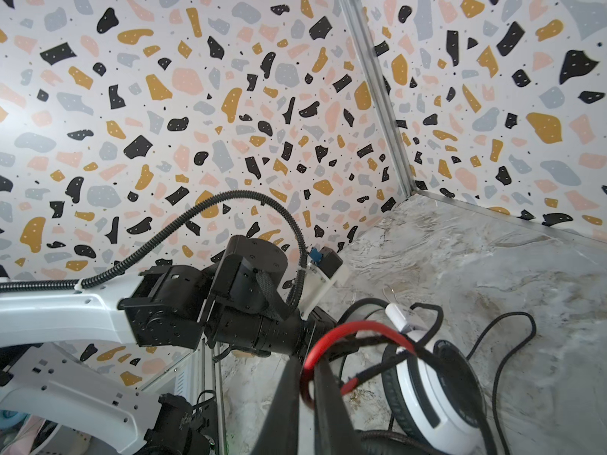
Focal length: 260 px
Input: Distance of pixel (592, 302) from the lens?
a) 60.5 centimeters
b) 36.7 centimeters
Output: b) 36.7 centimeters
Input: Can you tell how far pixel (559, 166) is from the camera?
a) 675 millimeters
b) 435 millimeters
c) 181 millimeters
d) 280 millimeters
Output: b) 435 millimeters
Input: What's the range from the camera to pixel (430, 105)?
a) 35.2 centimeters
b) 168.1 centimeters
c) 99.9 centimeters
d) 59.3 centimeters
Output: d) 59.3 centimeters
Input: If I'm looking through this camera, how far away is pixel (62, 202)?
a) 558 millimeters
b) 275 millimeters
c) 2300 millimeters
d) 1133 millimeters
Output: a) 558 millimeters
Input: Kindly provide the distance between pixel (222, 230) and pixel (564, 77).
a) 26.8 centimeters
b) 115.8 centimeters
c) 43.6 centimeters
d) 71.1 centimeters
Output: d) 71.1 centimeters
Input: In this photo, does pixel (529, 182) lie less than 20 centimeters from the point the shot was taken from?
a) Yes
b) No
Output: b) No
